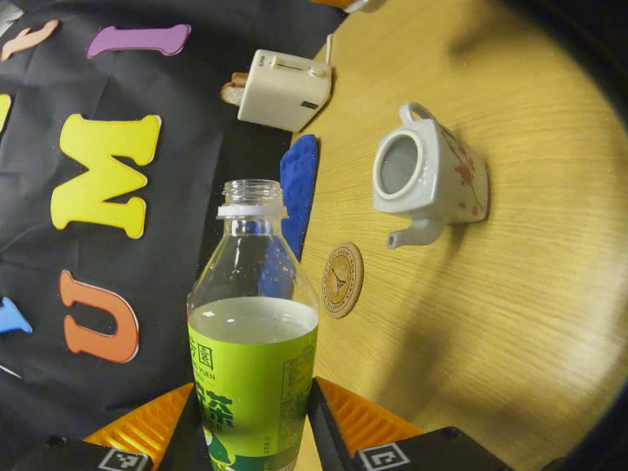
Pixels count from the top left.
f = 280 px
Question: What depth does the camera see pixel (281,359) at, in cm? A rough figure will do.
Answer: Close to 9 cm.

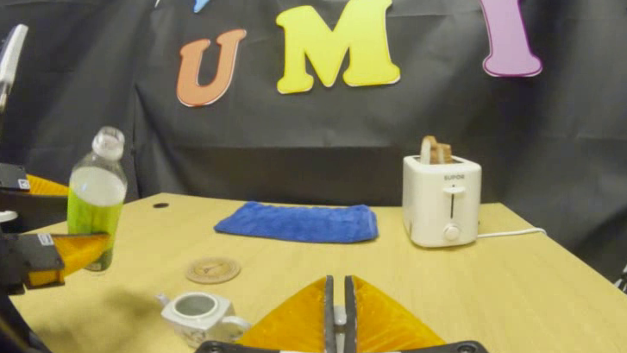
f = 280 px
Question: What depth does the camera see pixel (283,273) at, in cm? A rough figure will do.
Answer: Close to 42 cm.

